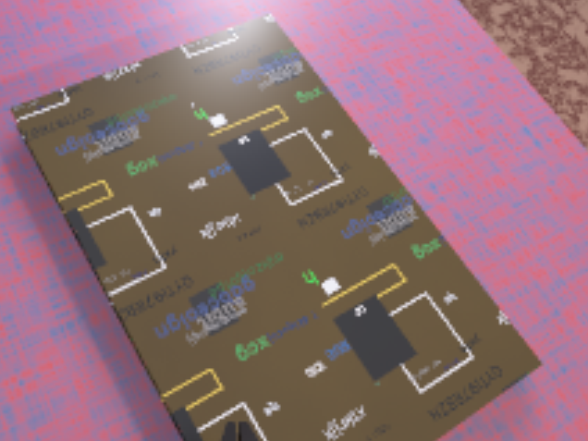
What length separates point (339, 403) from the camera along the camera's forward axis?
19.8 cm

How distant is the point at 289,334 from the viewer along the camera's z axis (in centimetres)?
20.4

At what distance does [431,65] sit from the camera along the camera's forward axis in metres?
0.313

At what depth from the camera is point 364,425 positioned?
0.648ft

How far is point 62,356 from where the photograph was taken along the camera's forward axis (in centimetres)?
18.6

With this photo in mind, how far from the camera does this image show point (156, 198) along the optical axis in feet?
0.701

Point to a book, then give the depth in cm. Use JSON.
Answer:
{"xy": [270, 262], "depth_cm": 21.6}

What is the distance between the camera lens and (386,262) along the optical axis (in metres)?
0.232

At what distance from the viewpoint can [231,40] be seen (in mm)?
264
